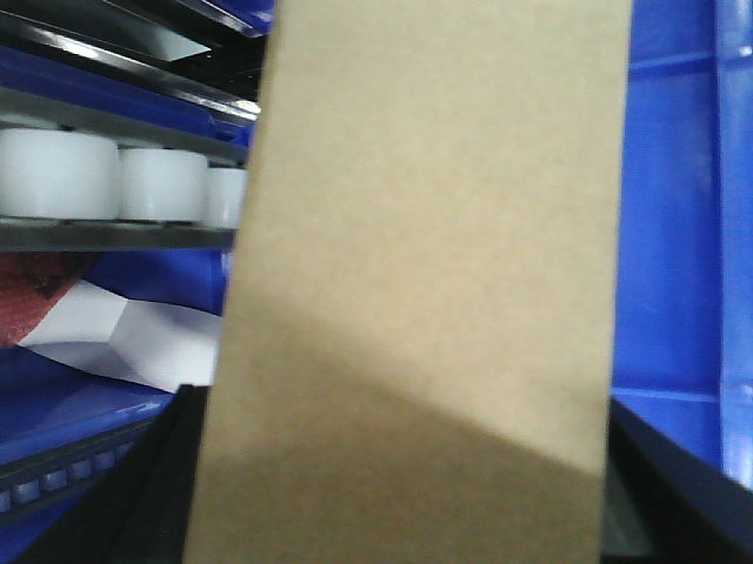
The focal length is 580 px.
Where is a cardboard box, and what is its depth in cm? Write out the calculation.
Pixel: (424, 235)
Edge pixels: (232, 272), (614, 293)
Apparent size = √((614 − 232)² + (293 − 272)²) = 383 px
Real size ≈ 5.2 cm
Distance = focal length × real size ÷ apparent size = 580 × 5.2 ÷ 383 = 7.9 cm
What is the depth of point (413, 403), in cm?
7.8
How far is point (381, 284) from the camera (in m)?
0.081
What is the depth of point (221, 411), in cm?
7.9
